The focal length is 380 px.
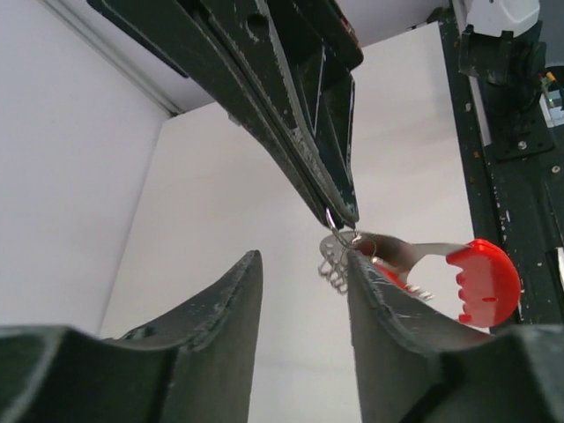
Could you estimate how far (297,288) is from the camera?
58.5 cm

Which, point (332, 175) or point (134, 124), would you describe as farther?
point (134, 124)

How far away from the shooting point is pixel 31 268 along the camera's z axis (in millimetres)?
696

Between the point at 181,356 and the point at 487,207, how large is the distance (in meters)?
0.529

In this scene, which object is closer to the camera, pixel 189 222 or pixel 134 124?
pixel 189 222

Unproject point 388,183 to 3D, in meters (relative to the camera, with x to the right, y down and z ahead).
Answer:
(0.168, -0.044, 0.585)

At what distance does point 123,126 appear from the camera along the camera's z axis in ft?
3.021

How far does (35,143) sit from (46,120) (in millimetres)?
55

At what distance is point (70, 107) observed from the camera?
81.0 cm

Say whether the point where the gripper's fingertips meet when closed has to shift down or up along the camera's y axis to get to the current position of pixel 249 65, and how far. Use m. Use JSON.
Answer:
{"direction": "up", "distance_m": 0.072}

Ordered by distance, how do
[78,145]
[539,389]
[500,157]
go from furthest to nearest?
[78,145] → [500,157] → [539,389]

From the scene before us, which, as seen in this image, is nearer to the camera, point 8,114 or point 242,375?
point 242,375

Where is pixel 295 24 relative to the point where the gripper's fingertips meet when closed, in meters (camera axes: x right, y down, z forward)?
(-0.003, -0.097, 0.011)

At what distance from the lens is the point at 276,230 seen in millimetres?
661

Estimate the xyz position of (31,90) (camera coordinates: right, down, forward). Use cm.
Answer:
(-47.4, -23.0, 74.8)

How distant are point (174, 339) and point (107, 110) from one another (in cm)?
93.8

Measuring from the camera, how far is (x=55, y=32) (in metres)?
0.810

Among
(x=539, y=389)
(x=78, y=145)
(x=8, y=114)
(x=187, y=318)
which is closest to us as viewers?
(x=539, y=389)

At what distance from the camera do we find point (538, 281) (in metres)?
0.415

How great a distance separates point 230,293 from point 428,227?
47.2cm

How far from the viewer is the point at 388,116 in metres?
0.647

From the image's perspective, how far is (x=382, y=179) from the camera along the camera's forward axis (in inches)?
23.43

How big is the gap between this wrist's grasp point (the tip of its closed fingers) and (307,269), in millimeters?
448

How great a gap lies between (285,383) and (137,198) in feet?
1.940

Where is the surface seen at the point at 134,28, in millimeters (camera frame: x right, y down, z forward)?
(-54, -67, 143)

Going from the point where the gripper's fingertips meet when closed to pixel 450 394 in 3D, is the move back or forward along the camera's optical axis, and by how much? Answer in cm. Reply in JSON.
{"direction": "back", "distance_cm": 10.5}

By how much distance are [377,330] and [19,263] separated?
77.1 centimetres
